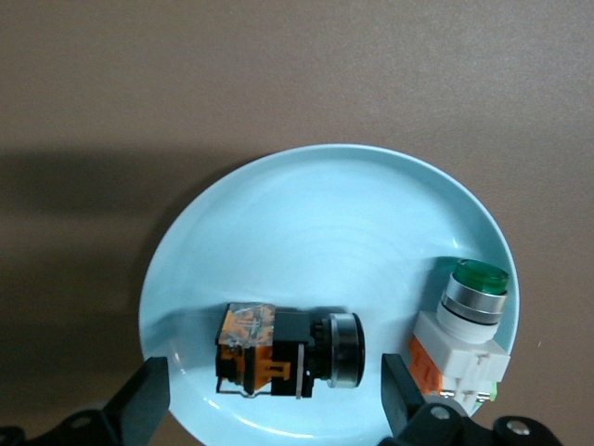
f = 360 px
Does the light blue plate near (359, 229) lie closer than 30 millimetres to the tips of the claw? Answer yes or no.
no

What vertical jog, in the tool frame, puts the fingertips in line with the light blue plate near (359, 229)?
59 millimetres up

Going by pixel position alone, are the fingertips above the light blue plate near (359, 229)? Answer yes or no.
no

